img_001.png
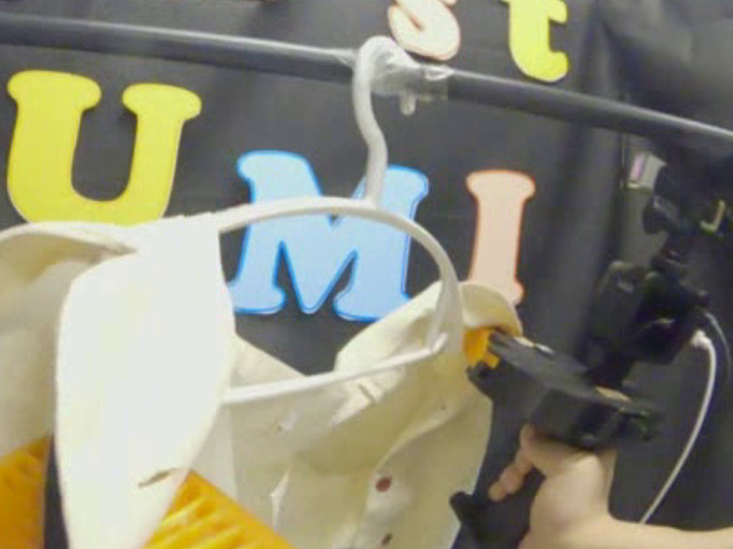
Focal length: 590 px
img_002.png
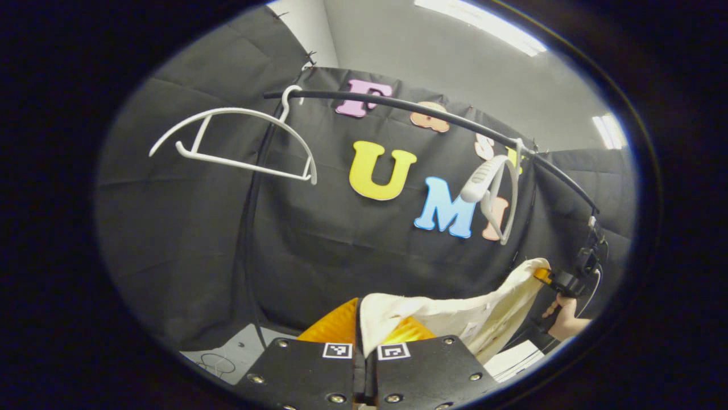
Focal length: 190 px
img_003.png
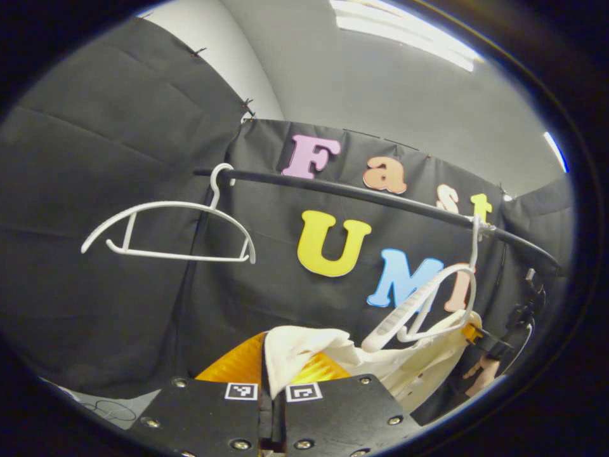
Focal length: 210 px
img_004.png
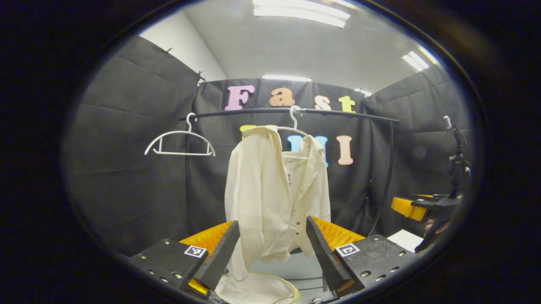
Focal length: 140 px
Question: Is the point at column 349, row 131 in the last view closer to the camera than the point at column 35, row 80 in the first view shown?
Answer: nope

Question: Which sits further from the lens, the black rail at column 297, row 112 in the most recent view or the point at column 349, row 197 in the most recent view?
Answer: the point at column 349, row 197 in the most recent view

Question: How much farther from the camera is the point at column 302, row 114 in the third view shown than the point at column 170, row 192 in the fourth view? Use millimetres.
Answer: 1637 mm

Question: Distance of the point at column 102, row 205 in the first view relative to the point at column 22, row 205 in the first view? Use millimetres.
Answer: 133 mm

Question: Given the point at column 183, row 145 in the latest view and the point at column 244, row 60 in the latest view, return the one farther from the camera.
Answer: the point at column 244, row 60 in the latest view

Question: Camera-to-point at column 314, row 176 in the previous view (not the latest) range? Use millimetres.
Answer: 1039 mm

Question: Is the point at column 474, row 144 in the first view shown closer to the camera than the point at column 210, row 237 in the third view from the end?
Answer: nope

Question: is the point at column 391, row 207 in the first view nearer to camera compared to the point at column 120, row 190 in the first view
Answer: nope

